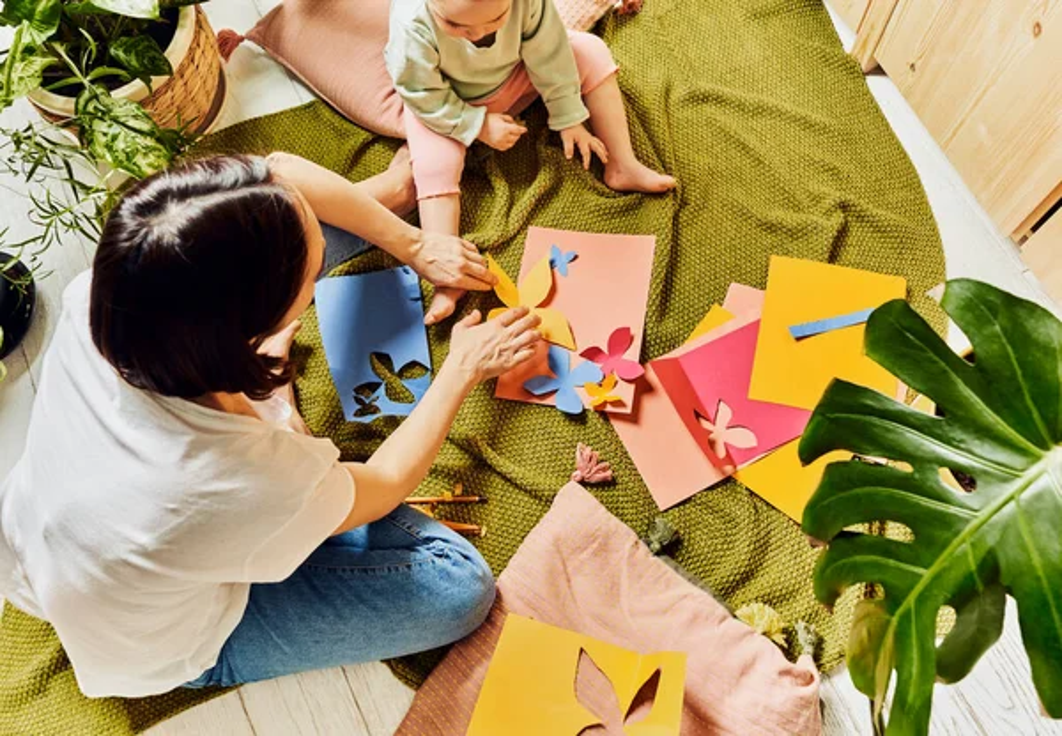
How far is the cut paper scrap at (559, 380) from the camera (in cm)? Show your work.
Endpoints: (525, 381), (582, 412)
Real size: about 9.3 cm
Apparent size = sqrt((582 - 525)^2 + (412 - 381)^2) = 65 px
Focal length: about 830 px
Distance = focal length * real size / apparent size = 830 * 9.3 / 65 = 118.8 cm
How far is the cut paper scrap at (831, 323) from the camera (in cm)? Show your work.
Endpoints: (788, 332), (871, 314)
Real size: about 12.3 cm
Apparent size = sqrt((871 - 788)^2 + (332 - 314)^2) = 85 px
Distance = focal length * real size / apparent size = 830 * 12.3 / 85 = 120.1 cm
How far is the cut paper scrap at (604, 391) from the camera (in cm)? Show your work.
Endpoints: (583, 389), (619, 381)
Real size: about 5.2 cm
Apparent size = sqrt((619 - 583)^2 + (389 - 381)^2) = 37 px
Distance = focal length * real size / apparent size = 830 * 5.2 / 37 = 116.6 cm
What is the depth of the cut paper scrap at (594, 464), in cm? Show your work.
Endpoints: (571, 475), (613, 475)
Real size: about 5.9 cm
Apparent size = 613 - 571 = 42 px
Distance = focal length * real size / apparent size = 830 * 5.9 / 42 = 116.6 cm
